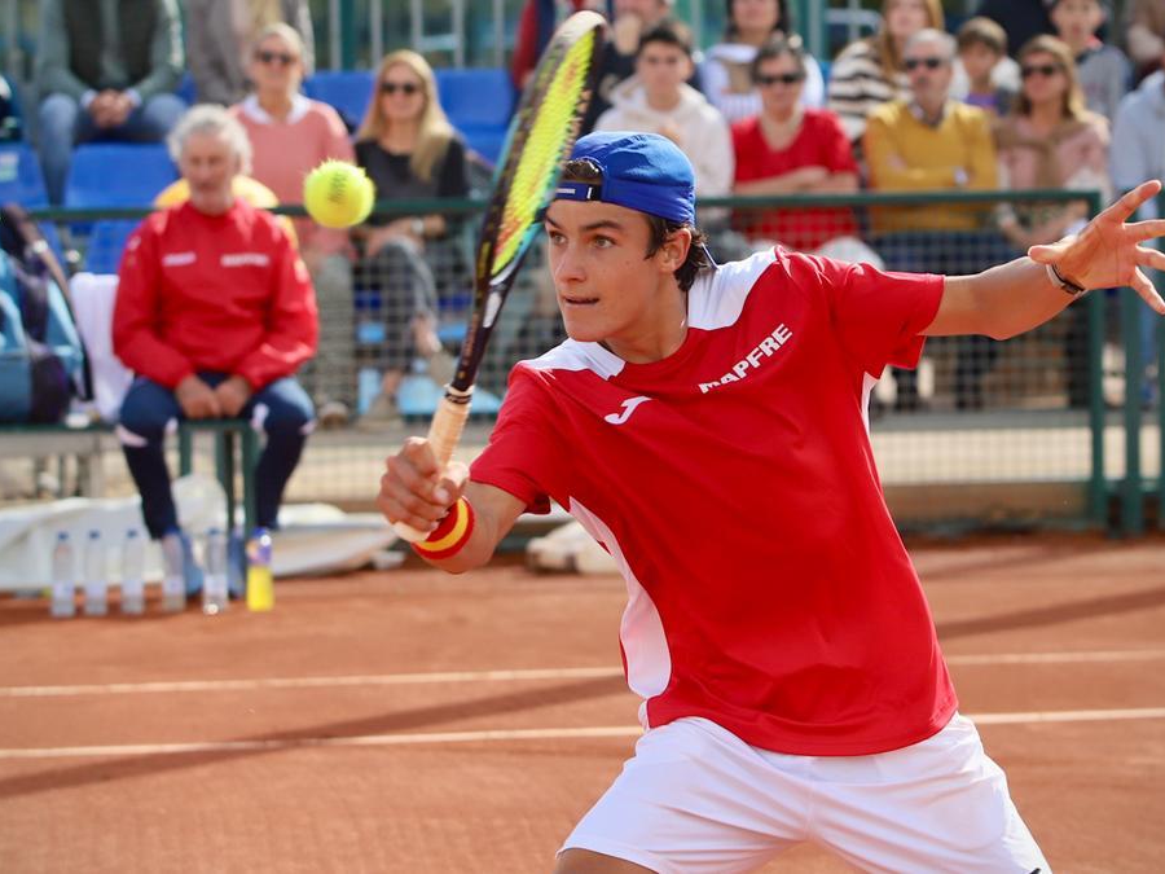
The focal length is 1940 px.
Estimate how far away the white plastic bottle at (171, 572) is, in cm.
932.0
